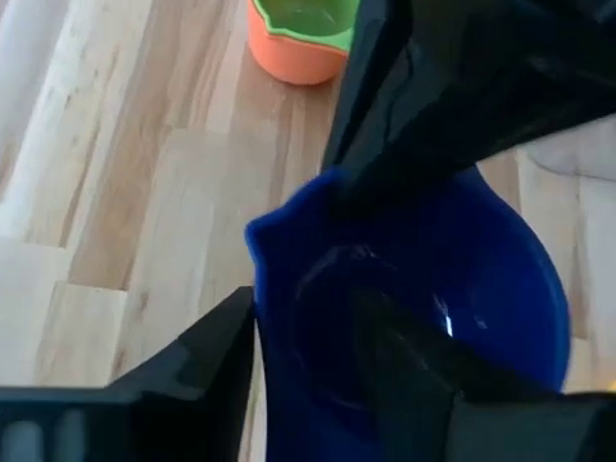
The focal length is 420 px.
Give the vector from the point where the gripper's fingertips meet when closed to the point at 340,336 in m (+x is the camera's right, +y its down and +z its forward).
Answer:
(0.010, 0.013, 0.020)

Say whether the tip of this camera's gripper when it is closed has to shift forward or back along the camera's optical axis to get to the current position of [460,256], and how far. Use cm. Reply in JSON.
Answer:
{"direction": "forward", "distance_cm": 2.3}

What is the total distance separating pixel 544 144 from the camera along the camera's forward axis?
34.2 cm

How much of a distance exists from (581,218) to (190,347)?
0.35m

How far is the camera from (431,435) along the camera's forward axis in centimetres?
6.8

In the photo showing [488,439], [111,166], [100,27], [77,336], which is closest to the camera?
[488,439]

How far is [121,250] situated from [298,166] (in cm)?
13.4

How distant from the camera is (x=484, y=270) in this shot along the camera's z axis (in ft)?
0.43

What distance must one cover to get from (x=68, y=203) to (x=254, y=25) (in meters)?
0.17

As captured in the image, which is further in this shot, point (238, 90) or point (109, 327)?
point (238, 90)

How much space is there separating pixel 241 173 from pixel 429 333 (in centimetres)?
22.7

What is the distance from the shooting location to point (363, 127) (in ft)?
0.33

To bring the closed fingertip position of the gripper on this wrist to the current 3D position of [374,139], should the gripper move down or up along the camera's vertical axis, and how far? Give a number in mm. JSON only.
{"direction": "up", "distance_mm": 41}

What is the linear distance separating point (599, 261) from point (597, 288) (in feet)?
0.07

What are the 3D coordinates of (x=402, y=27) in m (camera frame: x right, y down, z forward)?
(0.020, -0.044, 0.093)

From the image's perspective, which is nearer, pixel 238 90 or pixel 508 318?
pixel 508 318

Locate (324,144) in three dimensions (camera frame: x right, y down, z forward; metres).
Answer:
(0.011, -0.063, 0.308)

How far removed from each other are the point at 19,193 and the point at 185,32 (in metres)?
0.17

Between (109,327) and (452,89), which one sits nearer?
(452,89)

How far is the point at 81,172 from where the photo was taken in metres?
0.27

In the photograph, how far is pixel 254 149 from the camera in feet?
0.97

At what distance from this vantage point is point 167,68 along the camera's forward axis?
30.2 centimetres

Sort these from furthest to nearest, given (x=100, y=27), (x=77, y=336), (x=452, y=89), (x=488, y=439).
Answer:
1. (x=100, y=27)
2. (x=77, y=336)
3. (x=452, y=89)
4. (x=488, y=439)

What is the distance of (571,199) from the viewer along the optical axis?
0.33 meters

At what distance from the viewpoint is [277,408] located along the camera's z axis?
88 millimetres

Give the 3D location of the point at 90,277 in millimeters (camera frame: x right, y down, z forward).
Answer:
(-136, 29, 248)

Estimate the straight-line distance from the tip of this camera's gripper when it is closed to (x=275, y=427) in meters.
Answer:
0.03
